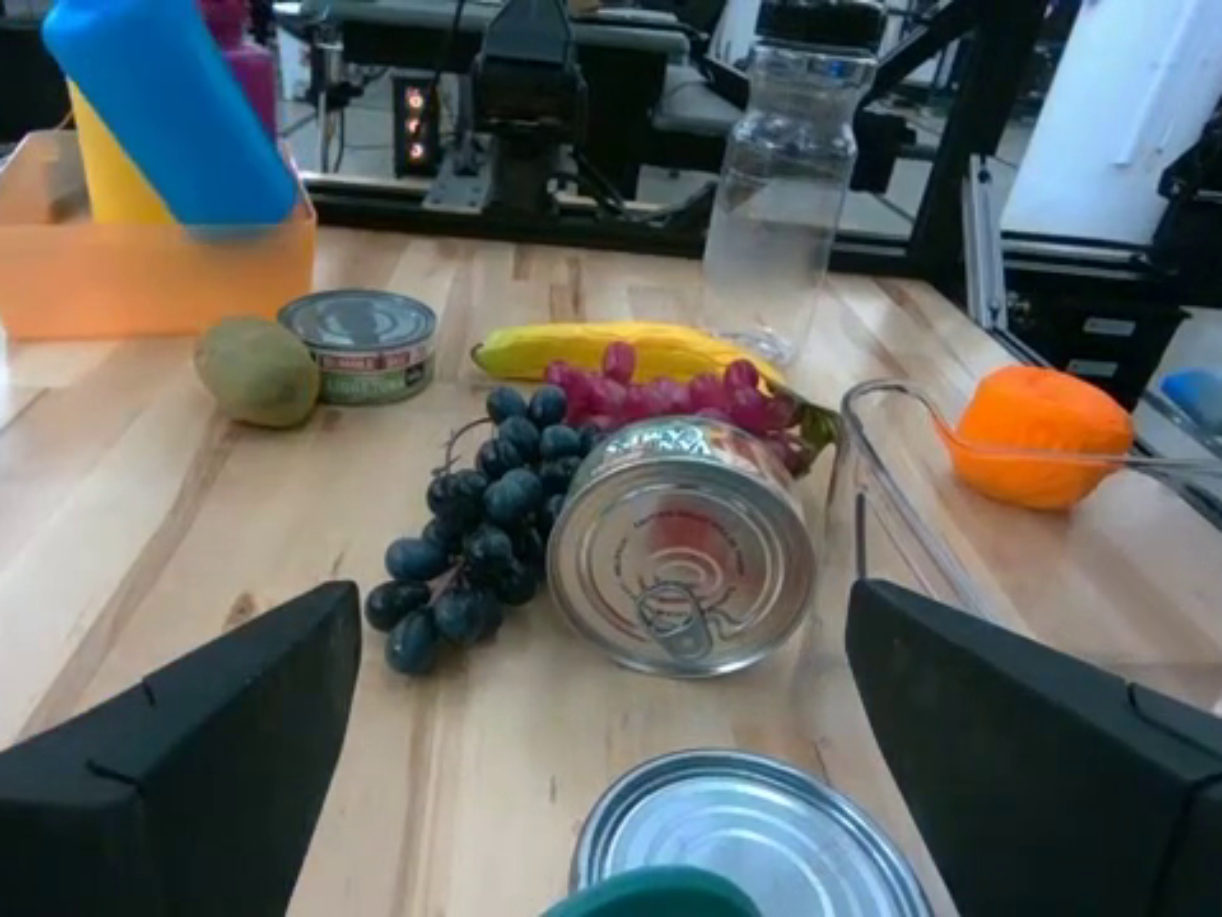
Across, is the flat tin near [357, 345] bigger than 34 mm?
Yes
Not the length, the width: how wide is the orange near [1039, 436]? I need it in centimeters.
Approx. 7.0 cm
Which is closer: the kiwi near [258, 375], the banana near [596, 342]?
The kiwi
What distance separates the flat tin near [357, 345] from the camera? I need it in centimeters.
Approx. 41.5 cm
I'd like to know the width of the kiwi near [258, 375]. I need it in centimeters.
Approx. 5.7 cm
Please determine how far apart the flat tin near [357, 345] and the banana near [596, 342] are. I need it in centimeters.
Approx. 13.2 cm
